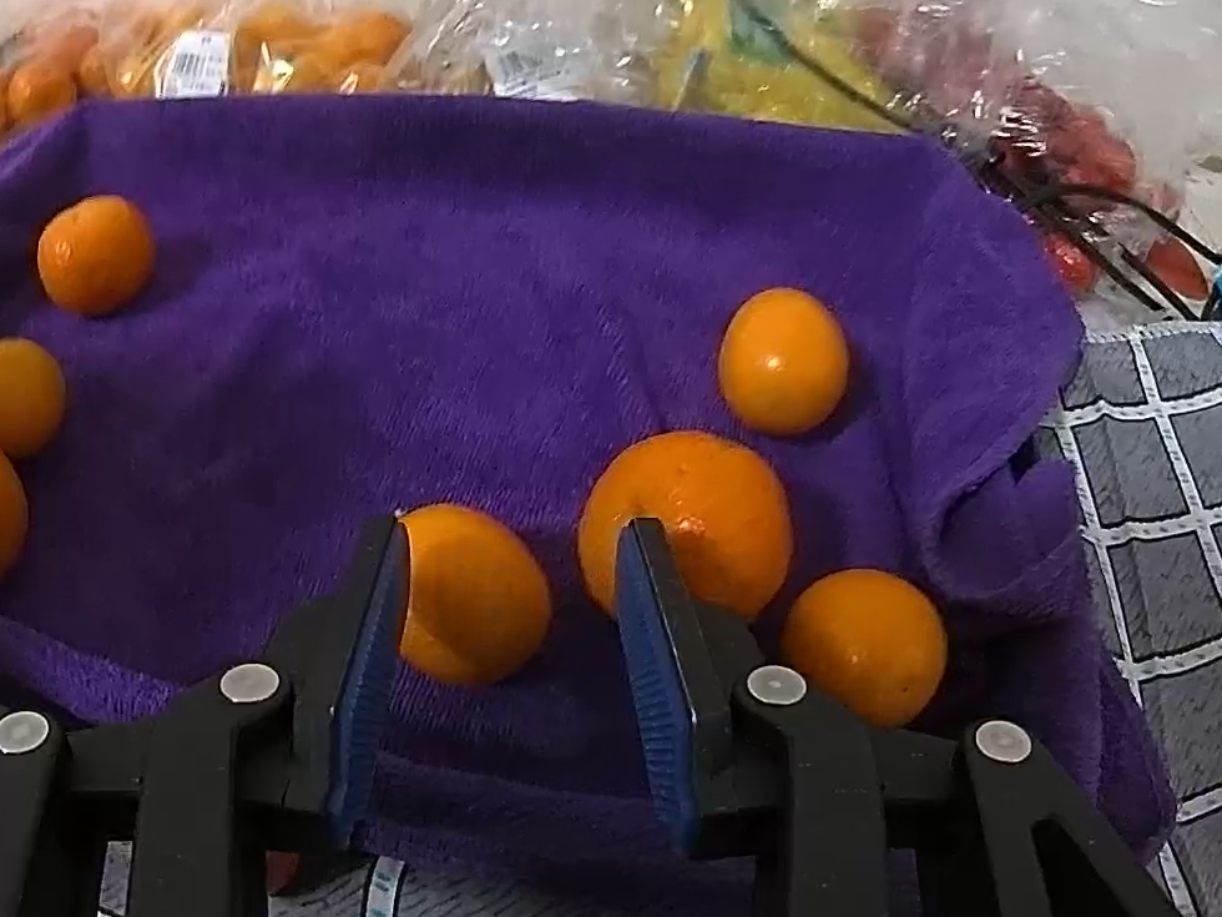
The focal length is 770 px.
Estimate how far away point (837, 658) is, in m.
0.118
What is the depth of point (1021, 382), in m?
0.150
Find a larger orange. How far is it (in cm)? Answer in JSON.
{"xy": [692, 519], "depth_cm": 13.2}
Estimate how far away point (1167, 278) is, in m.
0.208
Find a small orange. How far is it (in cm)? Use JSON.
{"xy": [474, 594], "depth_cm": 13.2}
